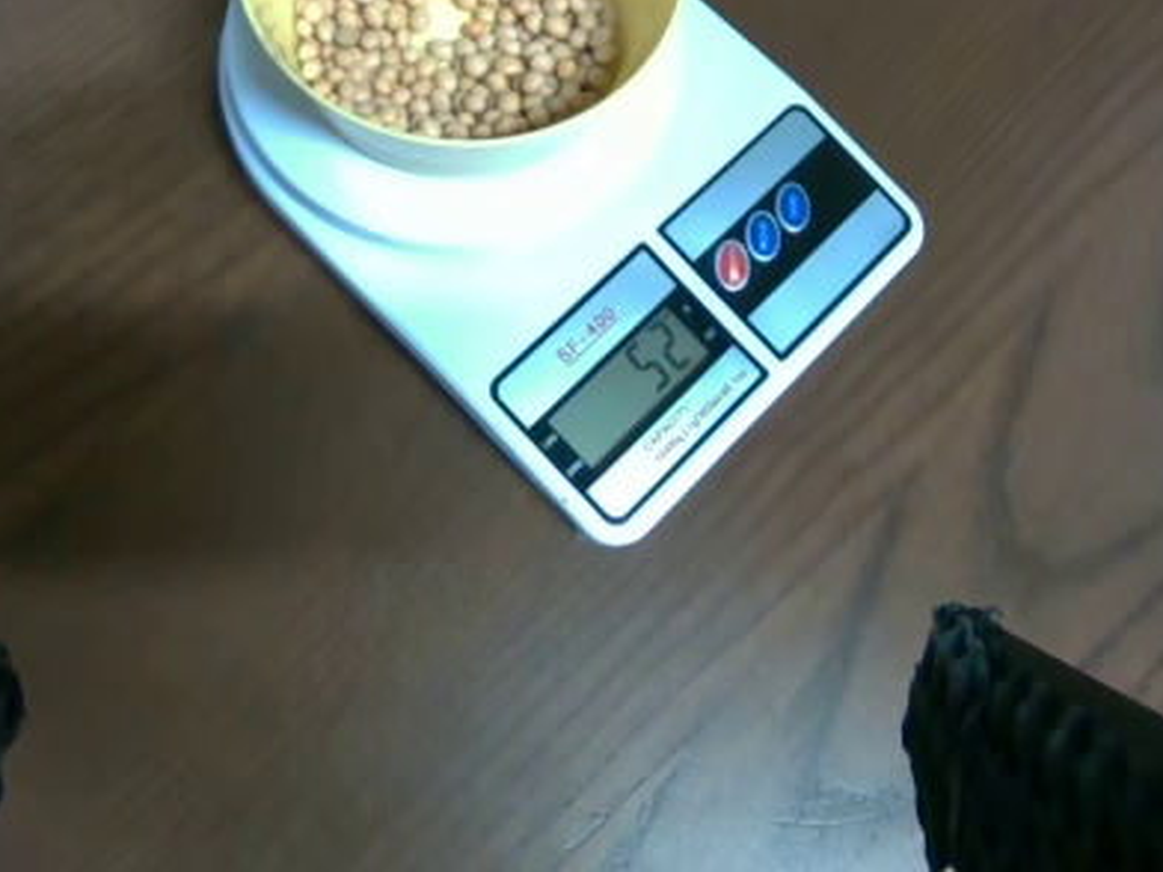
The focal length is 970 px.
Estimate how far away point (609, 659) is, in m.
0.277
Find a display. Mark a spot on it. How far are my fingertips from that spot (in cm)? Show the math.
Where the fingertips would meet: at (458, 679), depth ≈ 9.5 cm
Display: at (651, 366), depth ≈ 28.6 cm
Forward = object depth - fingertip depth = 28.6 - 9.5 = 19.1 cm
Right of the fingertips ≈ 5.5 cm
Down from the fingertips ≈ -2.5 cm
Straight-line distance = √(forward² + right² + down²) = √(19.1² + 5.5² + (-2.5)²) = 20.0 cm
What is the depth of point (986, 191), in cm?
32.9
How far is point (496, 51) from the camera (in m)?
0.284
